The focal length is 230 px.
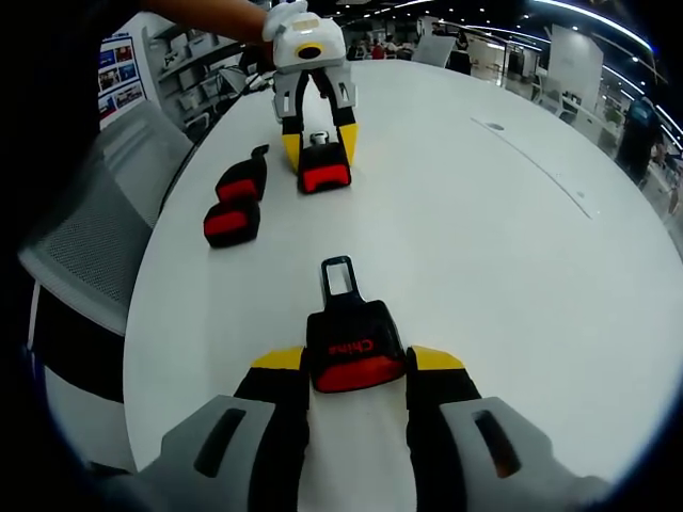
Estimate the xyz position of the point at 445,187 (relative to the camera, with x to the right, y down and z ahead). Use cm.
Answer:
(10.7, -7.1, 22.5)

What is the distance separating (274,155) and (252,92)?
0.86m

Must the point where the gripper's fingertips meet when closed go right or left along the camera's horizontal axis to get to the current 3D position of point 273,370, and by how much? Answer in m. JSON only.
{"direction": "left", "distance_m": 0.035}

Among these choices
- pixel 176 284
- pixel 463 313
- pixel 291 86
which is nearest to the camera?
pixel 463 313

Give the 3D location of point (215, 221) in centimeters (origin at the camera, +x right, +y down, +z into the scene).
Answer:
(-12.0, -2.8, 17.8)

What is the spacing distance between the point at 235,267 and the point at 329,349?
122mm

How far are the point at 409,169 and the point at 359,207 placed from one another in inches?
3.62

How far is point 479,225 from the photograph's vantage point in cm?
18.8

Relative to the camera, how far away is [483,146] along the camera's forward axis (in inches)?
11.42

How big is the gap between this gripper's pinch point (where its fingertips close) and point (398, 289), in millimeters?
57

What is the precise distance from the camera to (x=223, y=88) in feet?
5.16

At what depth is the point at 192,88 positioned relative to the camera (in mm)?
1480

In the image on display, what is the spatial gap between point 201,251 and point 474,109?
0.63 meters

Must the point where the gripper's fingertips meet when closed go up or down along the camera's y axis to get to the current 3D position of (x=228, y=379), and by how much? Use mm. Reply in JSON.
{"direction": "down", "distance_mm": 27}

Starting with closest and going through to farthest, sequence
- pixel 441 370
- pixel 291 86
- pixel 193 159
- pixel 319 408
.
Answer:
pixel 441 370 → pixel 319 408 → pixel 291 86 → pixel 193 159

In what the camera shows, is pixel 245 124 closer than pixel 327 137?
No

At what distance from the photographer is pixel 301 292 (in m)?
0.16

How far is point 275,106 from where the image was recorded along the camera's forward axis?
21.5 cm

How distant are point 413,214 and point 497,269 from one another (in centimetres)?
9.2

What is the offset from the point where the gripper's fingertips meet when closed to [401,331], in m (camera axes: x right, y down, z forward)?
(0.031, -0.010, 0.013)

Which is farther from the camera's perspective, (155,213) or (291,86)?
(155,213)

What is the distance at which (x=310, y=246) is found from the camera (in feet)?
0.62

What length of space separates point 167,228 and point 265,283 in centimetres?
20.0

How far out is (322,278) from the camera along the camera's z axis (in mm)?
168

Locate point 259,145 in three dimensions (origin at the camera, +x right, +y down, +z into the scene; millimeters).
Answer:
(-154, -187, 343)

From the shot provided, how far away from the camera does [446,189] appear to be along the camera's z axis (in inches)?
8.79

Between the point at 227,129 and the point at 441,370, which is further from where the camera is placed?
the point at 227,129
